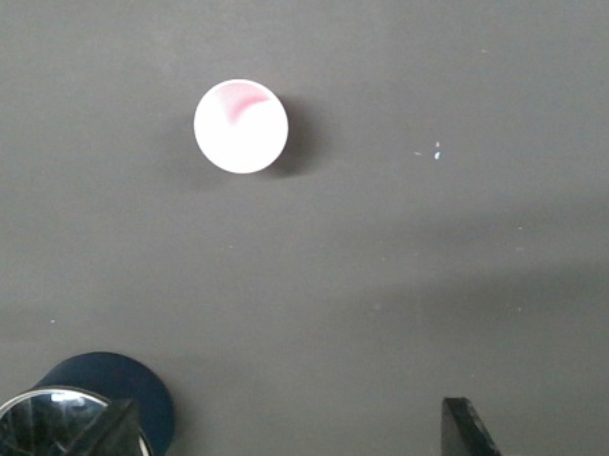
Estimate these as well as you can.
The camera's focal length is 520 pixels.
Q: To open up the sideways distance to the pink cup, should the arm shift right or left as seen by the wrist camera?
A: right
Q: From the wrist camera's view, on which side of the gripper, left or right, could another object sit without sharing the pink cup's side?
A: right
